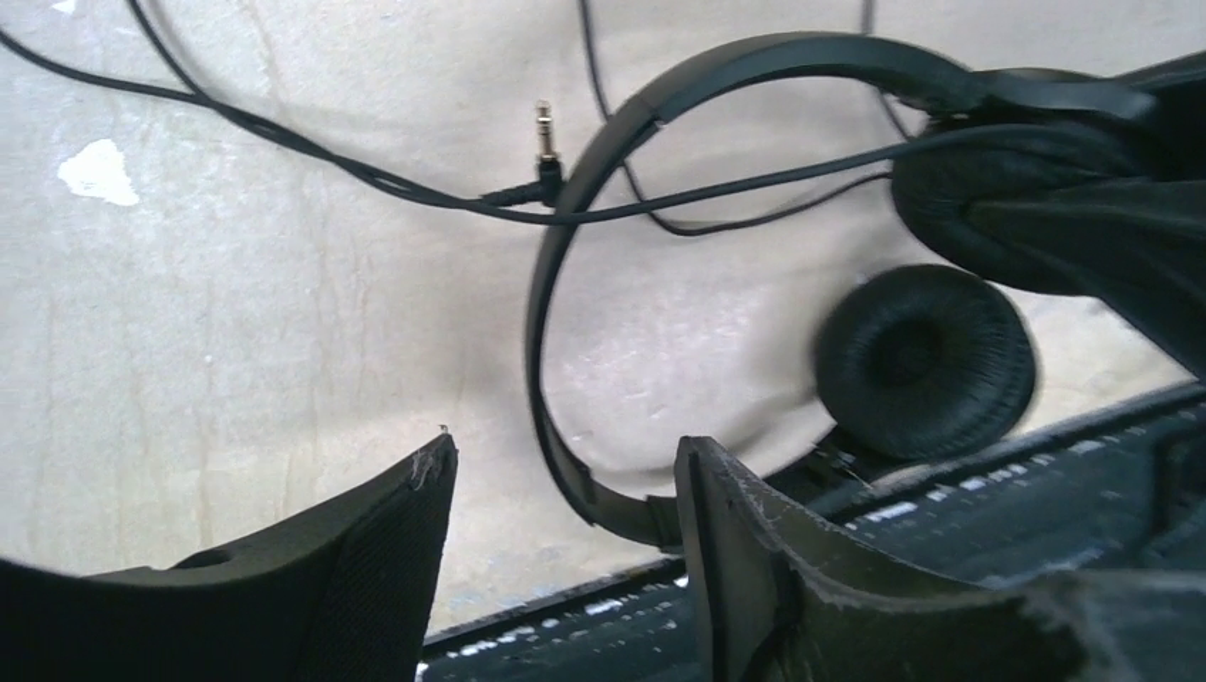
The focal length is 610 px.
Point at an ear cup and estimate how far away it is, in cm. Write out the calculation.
Location: (923, 354)
Endpoints: (916, 267), (933, 458)
Apparent span = sqrt((933 - 916)^2 + (458 - 267)^2) = 192 px
True span ≈ 6.6 cm
Depth = focal length * true span / apparent span = 610 * 6.6 / 192 = 21.0 cm
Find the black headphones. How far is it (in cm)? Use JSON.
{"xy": [1078, 124], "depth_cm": 13.9}
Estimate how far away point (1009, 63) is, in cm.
24.0
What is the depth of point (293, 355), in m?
0.194
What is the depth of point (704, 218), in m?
0.221
